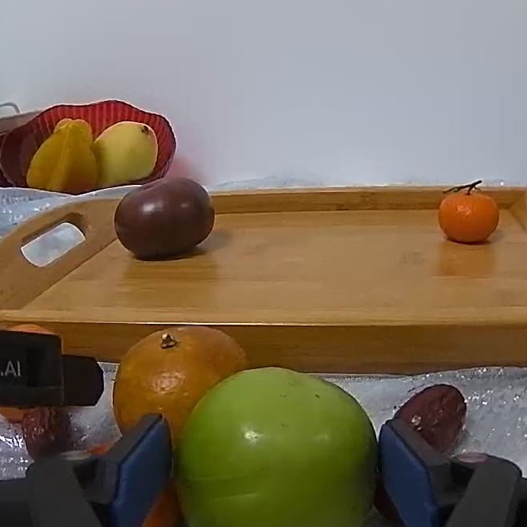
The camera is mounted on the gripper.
Relative to the tray at column 341, row 278, is the dark fruit at column 164, row 217 on the left or the right in the image? left
Quick check: is the dark fruit at column 164, row 217 less than 0.03 metres wide? no
